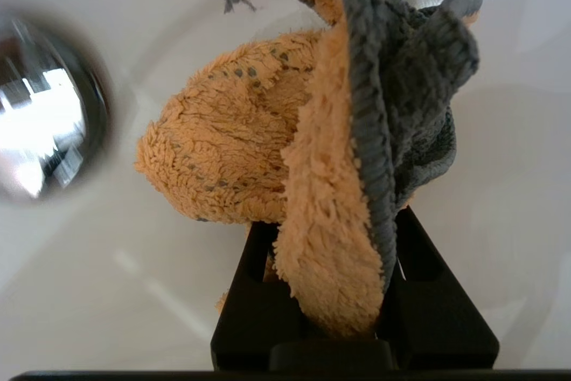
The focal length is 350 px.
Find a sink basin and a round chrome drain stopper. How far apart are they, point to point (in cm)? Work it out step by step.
Sink basin: at (543, 181), depth ≈ 13.5 cm
Round chrome drain stopper: at (20, 111), depth ≈ 13.9 cm
Offset across the image ≈ 20.8 cm
Depth offset = 13.9 - 13.5 = 0.4 cm
Distance = √(offset across the image² + depth offset²) = √(20.8² + 0.4²) = 20.8 cm
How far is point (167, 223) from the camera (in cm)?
15.1
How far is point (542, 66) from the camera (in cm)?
12.2
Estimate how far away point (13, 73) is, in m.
0.135
